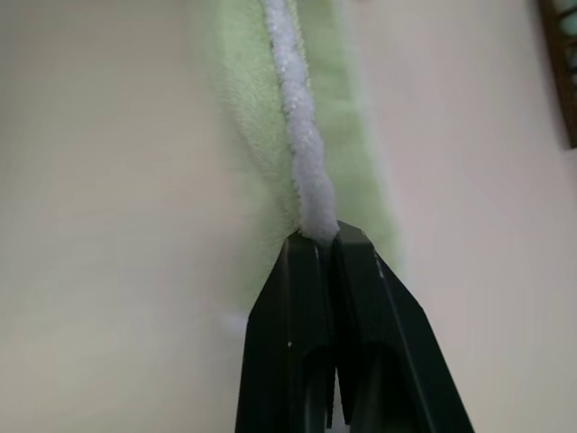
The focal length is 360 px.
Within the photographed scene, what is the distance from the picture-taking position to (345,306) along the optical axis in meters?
0.065

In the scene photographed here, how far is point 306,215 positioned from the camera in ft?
0.279

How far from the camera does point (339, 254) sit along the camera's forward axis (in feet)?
0.238

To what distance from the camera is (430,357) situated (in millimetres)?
59

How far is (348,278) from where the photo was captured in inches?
2.63

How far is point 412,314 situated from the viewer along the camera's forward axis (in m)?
0.064

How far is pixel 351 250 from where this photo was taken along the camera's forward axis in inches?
2.85

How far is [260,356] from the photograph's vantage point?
0.194 ft

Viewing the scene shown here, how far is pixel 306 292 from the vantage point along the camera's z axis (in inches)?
2.60
